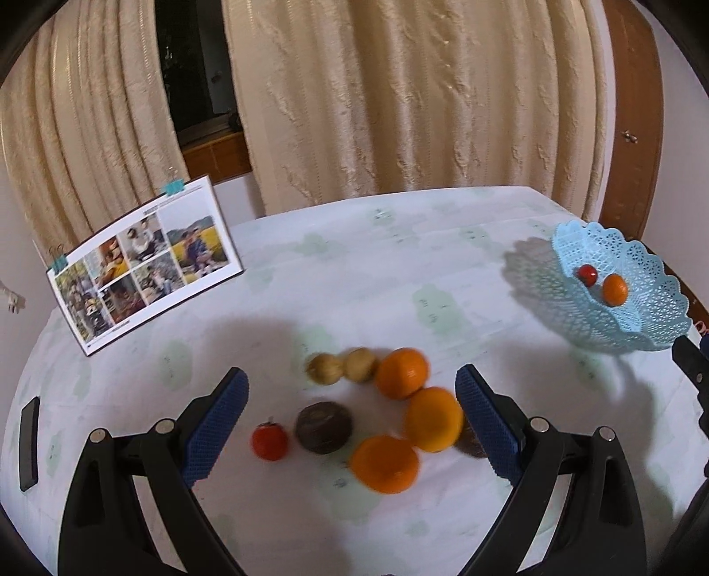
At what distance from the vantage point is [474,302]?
255mm

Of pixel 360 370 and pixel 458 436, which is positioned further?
pixel 360 370

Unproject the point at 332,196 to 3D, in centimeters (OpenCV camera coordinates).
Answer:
(-4.4, -22.5, 61.3)

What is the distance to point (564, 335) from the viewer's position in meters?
0.202

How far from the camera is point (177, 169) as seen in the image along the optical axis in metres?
0.490

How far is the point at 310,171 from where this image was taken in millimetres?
599

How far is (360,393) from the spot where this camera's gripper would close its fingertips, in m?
0.081

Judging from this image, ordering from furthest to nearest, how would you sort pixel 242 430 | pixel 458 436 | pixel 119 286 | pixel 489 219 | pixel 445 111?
pixel 445 111 > pixel 489 219 > pixel 119 286 > pixel 242 430 > pixel 458 436

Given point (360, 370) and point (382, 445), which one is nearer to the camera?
point (382, 445)

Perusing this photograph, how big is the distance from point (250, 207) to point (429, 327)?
619 millimetres

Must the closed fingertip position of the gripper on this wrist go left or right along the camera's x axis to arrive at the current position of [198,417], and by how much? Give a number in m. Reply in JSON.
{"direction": "left", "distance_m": 0.048}

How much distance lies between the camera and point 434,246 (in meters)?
0.339

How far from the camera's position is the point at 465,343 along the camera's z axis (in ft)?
0.722

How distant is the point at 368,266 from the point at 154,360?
27.5 centimetres

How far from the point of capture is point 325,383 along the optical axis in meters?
0.200

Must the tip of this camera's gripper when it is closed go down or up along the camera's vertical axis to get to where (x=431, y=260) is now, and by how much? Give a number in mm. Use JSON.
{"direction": "up", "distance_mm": 72}

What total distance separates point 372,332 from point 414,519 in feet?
0.532

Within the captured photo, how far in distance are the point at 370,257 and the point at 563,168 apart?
84.9 centimetres

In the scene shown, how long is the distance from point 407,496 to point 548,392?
0.136 meters

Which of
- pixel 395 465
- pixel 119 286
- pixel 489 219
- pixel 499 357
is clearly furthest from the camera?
pixel 489 219

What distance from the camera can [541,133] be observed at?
1.889ft

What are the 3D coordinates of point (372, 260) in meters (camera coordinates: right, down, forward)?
(0.025, -0.038, 0.330)

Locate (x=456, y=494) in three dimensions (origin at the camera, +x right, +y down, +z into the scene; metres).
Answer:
(0.066, 0.128, 0.128)

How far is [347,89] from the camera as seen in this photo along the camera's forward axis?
427mm

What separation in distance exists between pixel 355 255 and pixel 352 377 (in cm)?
18.0

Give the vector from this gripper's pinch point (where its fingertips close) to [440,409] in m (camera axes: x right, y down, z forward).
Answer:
(0.055, 0.037, 0.020)
